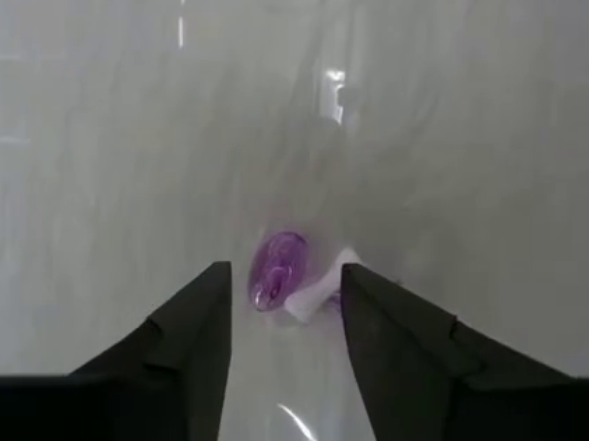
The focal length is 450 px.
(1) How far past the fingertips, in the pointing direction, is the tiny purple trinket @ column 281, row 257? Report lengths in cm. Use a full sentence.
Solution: The approach-axis offset between the TCP and the tiny purple trinket @ column 281, row 257 is 2.1 centimetres.
